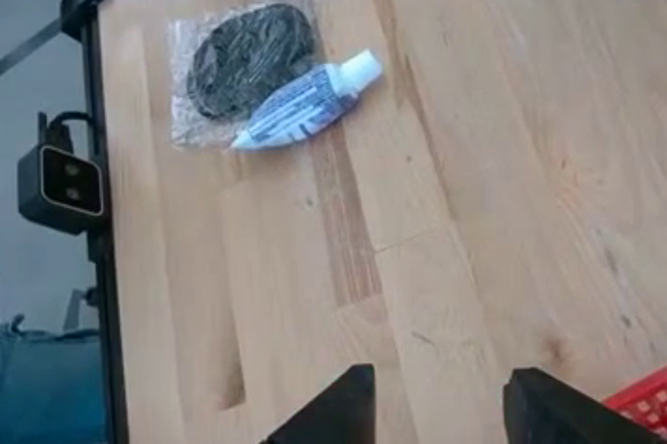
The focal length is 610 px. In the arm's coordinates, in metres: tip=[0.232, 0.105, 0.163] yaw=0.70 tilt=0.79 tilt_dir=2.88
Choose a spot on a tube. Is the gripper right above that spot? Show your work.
Tube: at (315, 100)
Where the gripper would land: (608, 422)
Error right in the picture ≈ -0.132 m
Error up in the picture ≈ 0.173 m
Picture right, in the arm's axes = (cos(yaw), sin(yaw)) = (cos(0.70), sin(0.70)) = (0.765, 0.644)
Picture up, in the arm's axes = (-sin(yaw), cos(yaw)) = (-0.644, 0.765)
Move = error right × picture right + error up × picture up = -0.132 × (0.765, 0.644) + 0.173 × (-0.644, 0.765) = (-0.212, 0.047) m
New position = tip + move = (0.232, 0.105) + (-0.212, 0.047) = (0.020, 0.152) m
Distance to move = √((-0.212)² + 0.047²) = 0.217 m
Lined up (within 0.02 m)? 0.217 ≥ 0.02, so no
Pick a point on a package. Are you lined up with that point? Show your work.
Package: at (246, 49)
Where the gripper would land: (608, 422)
Error right in the picture ≈ -0.194 m
Error up in the picture ≈ 0.233 m
Picture right, in the arm's axes = (cos(yaw), sin(yaw)) = (cos(0.70), sin(0.70)) = (0.765, 0.644)
Picture up, in the arm's axes = (-sin(yaw), cos(yaw)) = (-0.644, 0.765)
Move = error right × picture right + error up × picture up = -0.194 × (0.765, 0.644) + 0.233 × (-0.644, 0.765) = (-0.298, 0.053) m
New position = tip + move = (0.232, 0.105) + (-0.298, 0.053) = (-0.066, 0.158) m
Distance to move = √((-0.298)² + 0.053²) = 0.303 m
Lined up (within 0.02 m)? 0.303 ≥ 0.02, so no
